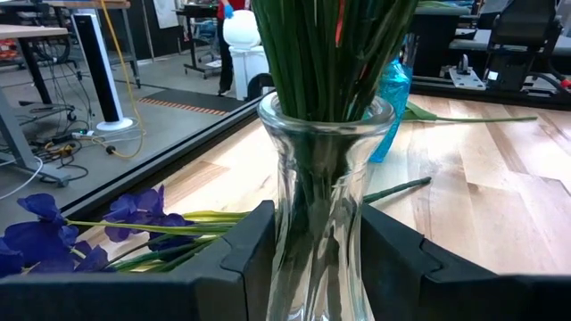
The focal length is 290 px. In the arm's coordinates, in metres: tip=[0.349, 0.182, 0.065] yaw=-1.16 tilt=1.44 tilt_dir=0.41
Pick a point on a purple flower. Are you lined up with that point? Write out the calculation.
Purple flower: pixel (42, 239)
Spot straight below the gripper: below the picture
Offset right in the picture ≈ -0.123 m
Offset up in the picture ≈ 0.012 m
Picture right, in the arm's axes = (cos(yaw), sin(yaw)) = (cos(-1.16), sin(-1.16)) = (0.399, -0.917)
Picture up, in the arm's axes = (-sin(yaw), cos(yaw)) = (0.917, 0.399)
Move = offset right × picture right + offset up × picture up = -0.123 × (0.399, -0.917) + 0.012 × (0.917, 0.399) = (-0.038, 0.118) m
New position = tip + move = (0.349, 0.182) + (-0.038, 0.118) = (0.311, 0.300) m
Length of the move = √((-0.038)² + 0.118²) = 0.124 m
Lined up (within 0.02 m)? 0.124 ≥ 0.02, so no
